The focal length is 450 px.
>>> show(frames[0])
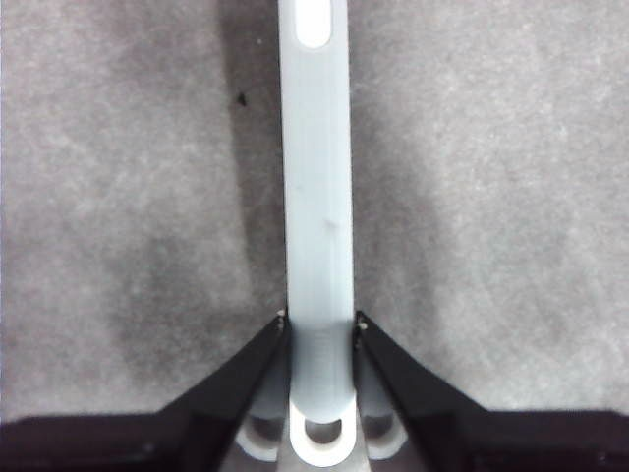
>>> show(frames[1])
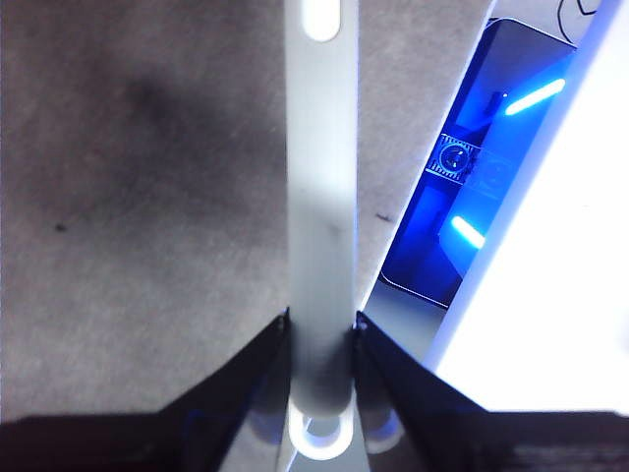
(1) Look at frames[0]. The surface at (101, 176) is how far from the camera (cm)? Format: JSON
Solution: {"estimate_cm": 13}
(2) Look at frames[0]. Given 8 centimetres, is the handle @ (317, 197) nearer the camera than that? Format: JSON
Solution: {"estimate": false}
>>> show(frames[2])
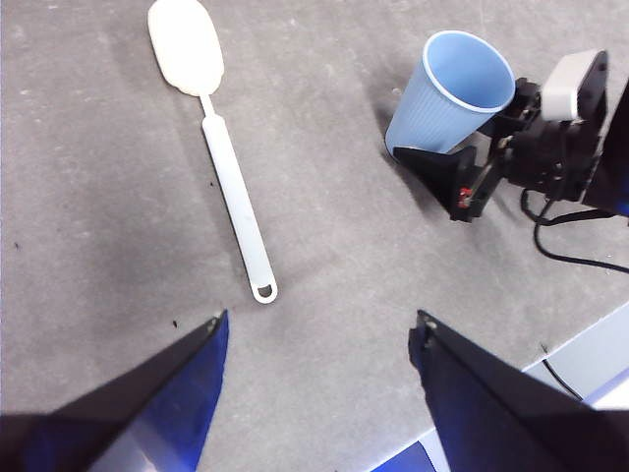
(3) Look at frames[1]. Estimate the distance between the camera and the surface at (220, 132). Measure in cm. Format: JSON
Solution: {"estimate_cm": 21}
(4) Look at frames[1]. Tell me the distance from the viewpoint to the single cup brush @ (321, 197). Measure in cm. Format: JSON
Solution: {"estimate_cm": 11}
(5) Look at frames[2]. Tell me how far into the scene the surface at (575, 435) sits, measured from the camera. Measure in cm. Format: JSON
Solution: {"estimate_cm": 6}
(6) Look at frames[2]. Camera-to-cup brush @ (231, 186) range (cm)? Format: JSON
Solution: {"estimate_cm": 37}
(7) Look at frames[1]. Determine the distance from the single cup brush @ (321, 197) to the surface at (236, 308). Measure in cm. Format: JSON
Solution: {"estimate_cm": 13}
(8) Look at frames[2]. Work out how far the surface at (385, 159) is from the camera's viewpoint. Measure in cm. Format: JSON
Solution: {"estimate_cm": 44}
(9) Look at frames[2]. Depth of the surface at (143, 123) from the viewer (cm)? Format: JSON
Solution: {"estimate_cm": 39}
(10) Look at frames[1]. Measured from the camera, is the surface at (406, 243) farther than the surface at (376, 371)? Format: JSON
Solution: {"estimate": true}
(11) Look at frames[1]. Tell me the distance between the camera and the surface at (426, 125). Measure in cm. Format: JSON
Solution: {"estimate_cm": 21}
